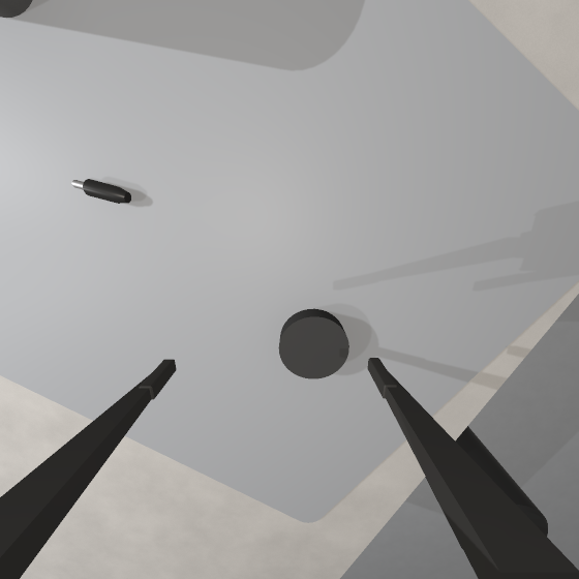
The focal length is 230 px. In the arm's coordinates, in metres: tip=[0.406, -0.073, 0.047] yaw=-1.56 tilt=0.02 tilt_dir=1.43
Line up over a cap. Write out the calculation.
Cap: pixel (313, 344)
Going straight down, the gripper lands at: (280, 310)
Gap right in the image ~ 0.028 m
Gap up in the image ~ -0.022 m
Image right, in the arm's axes = (cos(yaw), sin(yaw)) = (cos(-1.56), sin(-1.56)) = (0.011, -1.000)
Image up, in the arm's axes = (-sin(yaw), cos(yaw)) = (1.000, 0.011)
Move = gap right * image right + gap up * image up = 0.028 * (0.011, -1.000) + (-0.022) * (1.000, 0.011) = (-0.022, -0.028) m
New position = tip + move = (0.406, -0.073) + (-0.022, -0.028) = (0.384, -0.101) m
Distance to move = sqrt((-0.022)**2 + (-0.028)**2) = 0.036 m
Lined up before moving (within 0.02 m)? 0.036 >= 0.02, so no
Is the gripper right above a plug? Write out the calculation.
Plug: pixel (103, 190)
Going straight down, the gripper lands at: (280, 310)
Gap right in the image ~ -0.121 m
Gap up in the image ~ 0.094 m
Image right, in the arm's axes = (cos(yaw), sin(yaw)) = (cos(-1.56), sin(-1.56)) = (0.011, -1.000)
Image up, in the arm's axes = (-sin(yaw), cos(yaw)) = (1.000, 0.011)
Move = gap right * image right + gap up * image up = -0.121 * (0.011, -1.000) + 0.094 * (1.000, 0.011) = (0.093, 0.122) m
New position = tip + move = (0.406, -0.073) + (0.093, 0.122) = (0.499, 0.049) m
Distance to move = sqrt(0.093**2 + 0.122**2) = 0.153 m
Lined up (within 0.02 m)? 0.153 >= 0.02, so no
